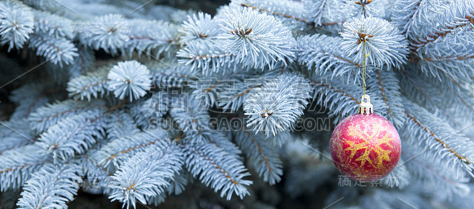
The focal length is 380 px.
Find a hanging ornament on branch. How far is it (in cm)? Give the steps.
Location: (365, 143)
Edges: (362, 42), (366, 181)
Apparent span = √((366 − 362)² + (181 − 42)²) = 139 px
Actual span ≈ 12.3 cm
Depth = focal length × actual span ÷ apparent span = 380 × 12.3 ÷ 139 = 33.6 cm
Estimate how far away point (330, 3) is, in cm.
40.2
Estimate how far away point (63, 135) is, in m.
0.42
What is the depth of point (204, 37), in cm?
41.4
